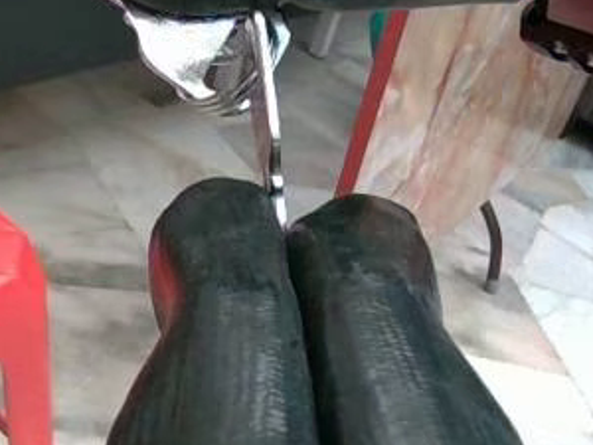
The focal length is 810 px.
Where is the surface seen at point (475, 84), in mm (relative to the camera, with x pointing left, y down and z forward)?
(-203, -159, 938)

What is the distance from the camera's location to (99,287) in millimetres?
1200

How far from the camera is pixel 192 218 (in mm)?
99

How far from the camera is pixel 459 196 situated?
112.7cm

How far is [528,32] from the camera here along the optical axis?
151 mm

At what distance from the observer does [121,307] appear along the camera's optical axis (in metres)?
1.184

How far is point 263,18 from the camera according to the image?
0.115m

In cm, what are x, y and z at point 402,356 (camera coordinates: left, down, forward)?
(-0.8, 1.1, 6.7)

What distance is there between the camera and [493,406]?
0.222 feet

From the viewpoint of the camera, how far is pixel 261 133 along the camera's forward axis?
12.7 cm

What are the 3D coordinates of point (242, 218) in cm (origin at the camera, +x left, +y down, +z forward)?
(0.7, 0.0, 9.9)

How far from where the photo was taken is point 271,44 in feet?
0.397
